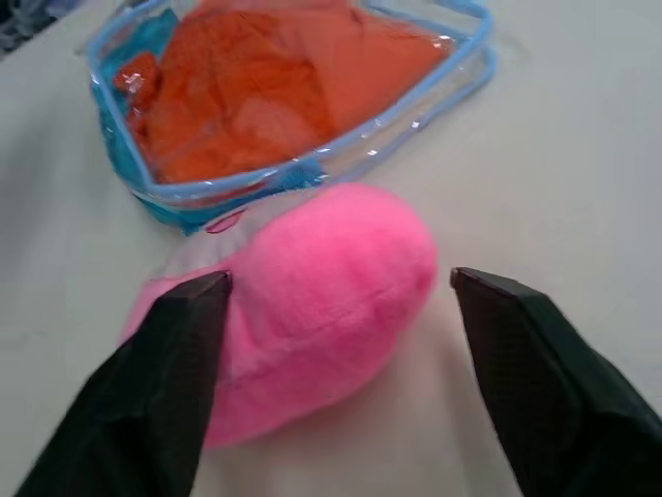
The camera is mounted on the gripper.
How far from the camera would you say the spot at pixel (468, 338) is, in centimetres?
The camera is 8.9 cm from the spot at pixel (468, 338).
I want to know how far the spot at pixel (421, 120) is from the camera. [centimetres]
The depth is 19.4 cm.
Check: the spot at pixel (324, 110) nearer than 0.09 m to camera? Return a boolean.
False
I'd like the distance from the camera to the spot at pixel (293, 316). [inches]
It's about 3.4 in away.
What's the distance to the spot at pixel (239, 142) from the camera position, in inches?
Estimated at 8.0 in.
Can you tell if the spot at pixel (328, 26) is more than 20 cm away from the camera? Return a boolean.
True
